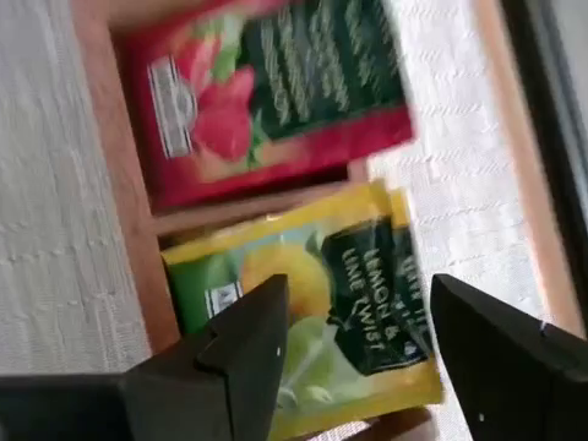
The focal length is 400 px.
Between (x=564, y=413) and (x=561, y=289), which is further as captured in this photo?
(x=561, y=289)

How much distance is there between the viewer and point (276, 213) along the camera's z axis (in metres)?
0.127

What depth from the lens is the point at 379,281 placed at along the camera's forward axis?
0.117 m

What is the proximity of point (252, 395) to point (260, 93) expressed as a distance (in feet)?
0.303

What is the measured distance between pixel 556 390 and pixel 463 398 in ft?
0.108

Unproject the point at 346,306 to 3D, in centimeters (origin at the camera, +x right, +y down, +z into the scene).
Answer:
(1.6, 2.6, 11.8)

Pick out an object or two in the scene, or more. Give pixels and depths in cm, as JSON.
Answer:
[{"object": "red tea packet", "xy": [273, 85], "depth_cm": 12.9}]

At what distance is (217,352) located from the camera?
0.065 m

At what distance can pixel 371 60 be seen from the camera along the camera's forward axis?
0.118 meters

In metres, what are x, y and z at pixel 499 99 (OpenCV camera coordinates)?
(0.120, -0.071, 0.224)

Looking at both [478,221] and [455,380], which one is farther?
[478,221]

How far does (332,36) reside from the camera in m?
0.123

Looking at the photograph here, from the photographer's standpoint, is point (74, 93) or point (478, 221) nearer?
point (74, 93)

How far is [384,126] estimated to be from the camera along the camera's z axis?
11.8cm

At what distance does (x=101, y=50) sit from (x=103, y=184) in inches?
2.29

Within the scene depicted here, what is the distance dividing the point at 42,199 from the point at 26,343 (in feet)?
0.166

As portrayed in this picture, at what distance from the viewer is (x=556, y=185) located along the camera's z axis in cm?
22.6

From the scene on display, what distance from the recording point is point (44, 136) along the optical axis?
0.500 ft
